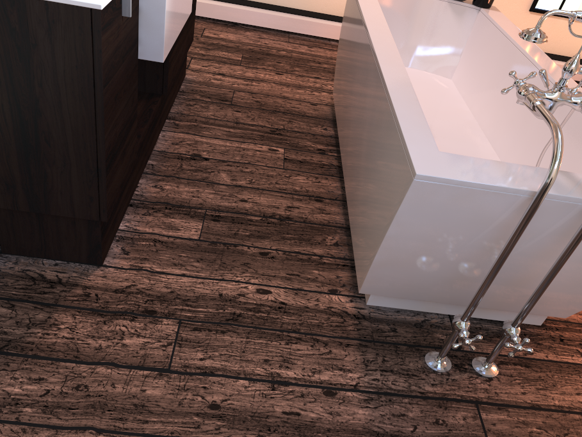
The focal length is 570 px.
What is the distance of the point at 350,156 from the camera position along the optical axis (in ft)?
7.55

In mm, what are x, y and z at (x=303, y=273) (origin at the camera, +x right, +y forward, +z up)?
(46, 2033, -199)

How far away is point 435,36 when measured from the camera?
10.3ft

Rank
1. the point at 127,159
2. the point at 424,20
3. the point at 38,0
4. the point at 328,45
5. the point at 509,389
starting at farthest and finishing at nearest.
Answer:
the point at 328,45 > the point at 424,20 > the point at 127,159 > the point at 509,389 > the point at 38,0

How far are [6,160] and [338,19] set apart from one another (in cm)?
334

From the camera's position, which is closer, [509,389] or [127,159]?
[509,389]

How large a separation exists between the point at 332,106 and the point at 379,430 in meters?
2.17

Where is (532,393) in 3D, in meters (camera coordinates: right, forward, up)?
(0.75, 1.76, -0.55)

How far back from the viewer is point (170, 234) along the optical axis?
6.86 feet

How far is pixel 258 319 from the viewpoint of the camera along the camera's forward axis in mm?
1812

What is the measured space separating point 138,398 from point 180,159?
1.28m

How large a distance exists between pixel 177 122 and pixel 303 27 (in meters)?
1.88

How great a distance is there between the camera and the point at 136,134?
1.99 meters

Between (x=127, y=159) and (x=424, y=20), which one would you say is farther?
(x=424, y=20)

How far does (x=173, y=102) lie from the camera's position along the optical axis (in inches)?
118

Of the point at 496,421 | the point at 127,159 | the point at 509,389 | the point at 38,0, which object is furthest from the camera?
the point at 127,159

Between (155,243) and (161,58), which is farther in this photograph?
(155,243)

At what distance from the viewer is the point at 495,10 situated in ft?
9.94

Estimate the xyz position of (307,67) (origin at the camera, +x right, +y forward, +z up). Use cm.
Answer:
(11, 381, 100)

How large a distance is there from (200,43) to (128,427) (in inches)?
117

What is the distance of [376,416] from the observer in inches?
62.7

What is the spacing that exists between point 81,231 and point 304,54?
2.64 m

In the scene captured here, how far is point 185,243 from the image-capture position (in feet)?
6.76
